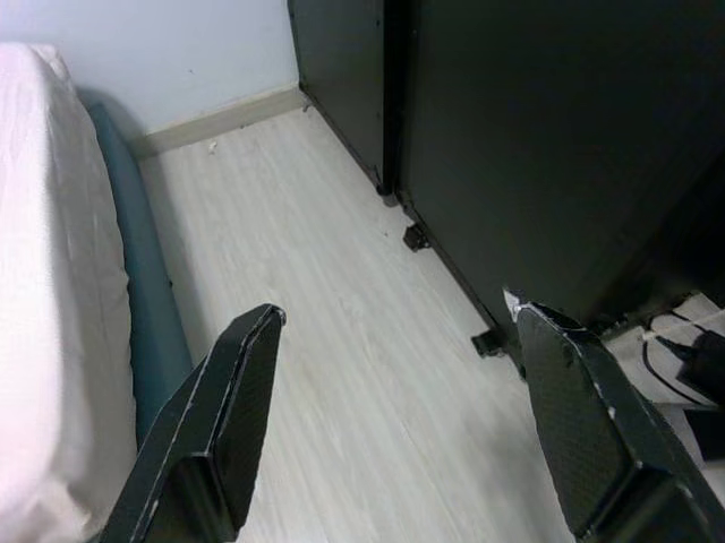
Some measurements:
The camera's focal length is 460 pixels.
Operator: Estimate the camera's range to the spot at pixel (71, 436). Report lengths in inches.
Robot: Roughly 18.1 in.
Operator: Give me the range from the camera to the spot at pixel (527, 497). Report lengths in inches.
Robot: Roughly 28.5 in.
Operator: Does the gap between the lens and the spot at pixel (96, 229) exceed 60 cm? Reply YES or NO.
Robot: YES.
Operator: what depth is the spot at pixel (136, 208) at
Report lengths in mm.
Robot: Roughly 940 mm.
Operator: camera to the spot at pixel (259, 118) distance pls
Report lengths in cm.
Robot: Roughly 128.0 cm.
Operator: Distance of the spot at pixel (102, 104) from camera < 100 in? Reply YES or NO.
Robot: YES.
